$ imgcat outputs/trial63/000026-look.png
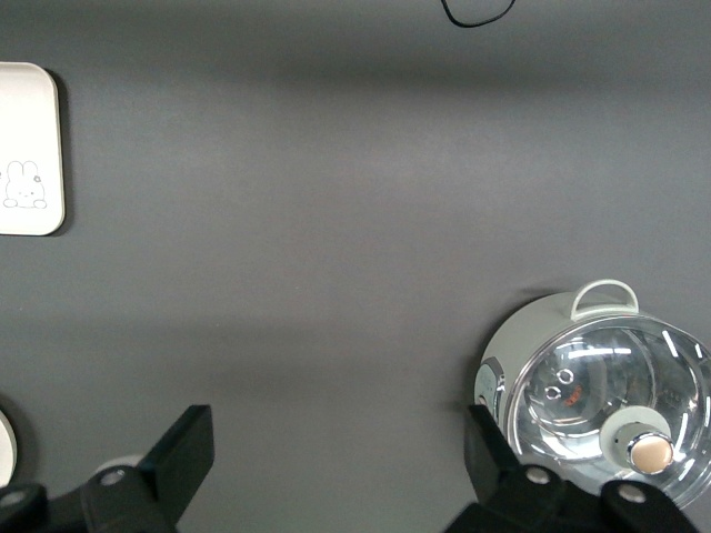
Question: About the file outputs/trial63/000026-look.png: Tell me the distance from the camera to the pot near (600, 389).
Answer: 20 inches or so.

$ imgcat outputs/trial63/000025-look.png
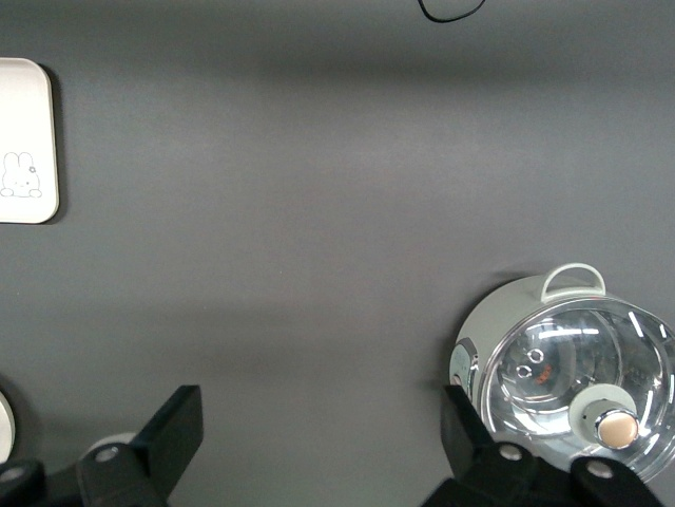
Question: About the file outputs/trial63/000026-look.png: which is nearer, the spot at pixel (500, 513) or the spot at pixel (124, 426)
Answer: The spot at pixel (500, 513), by the look of it.

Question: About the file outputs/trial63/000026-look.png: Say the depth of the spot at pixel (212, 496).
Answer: Estimated at 25 inches.

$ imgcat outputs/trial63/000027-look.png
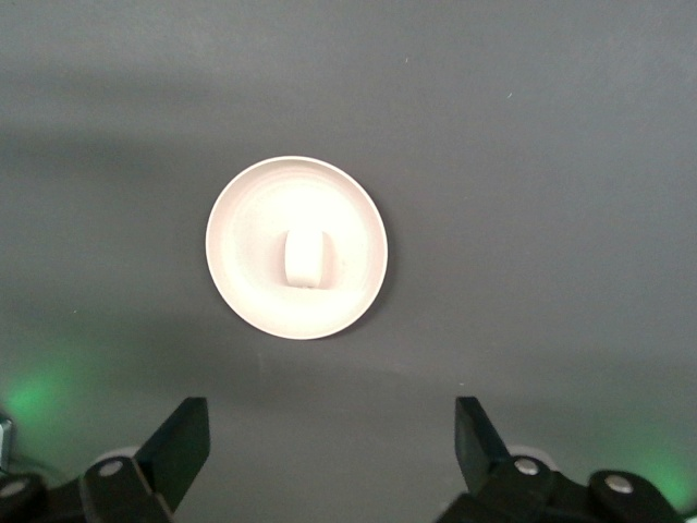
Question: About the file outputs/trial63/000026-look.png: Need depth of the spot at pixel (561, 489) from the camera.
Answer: It's about 4 inches away.

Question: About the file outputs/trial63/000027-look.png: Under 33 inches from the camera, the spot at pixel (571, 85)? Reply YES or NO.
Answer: YES

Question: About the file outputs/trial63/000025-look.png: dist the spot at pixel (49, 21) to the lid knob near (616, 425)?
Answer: About 33 inches, straight-line.

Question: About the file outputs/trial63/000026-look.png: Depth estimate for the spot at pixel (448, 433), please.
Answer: Close to 24 inches.

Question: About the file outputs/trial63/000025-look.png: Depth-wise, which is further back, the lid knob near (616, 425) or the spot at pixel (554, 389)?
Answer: The spot at pixel (554, 389), it's more distant.

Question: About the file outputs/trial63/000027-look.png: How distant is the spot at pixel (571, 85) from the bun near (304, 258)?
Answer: ~12 inches

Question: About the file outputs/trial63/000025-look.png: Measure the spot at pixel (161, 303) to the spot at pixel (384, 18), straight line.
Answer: I'd say 20 inches.

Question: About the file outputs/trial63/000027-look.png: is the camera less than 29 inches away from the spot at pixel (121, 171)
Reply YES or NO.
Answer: YES

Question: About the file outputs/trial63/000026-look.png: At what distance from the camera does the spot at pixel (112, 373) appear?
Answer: 24 inches.

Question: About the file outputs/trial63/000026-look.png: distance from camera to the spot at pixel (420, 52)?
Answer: Maybe 21 inches.

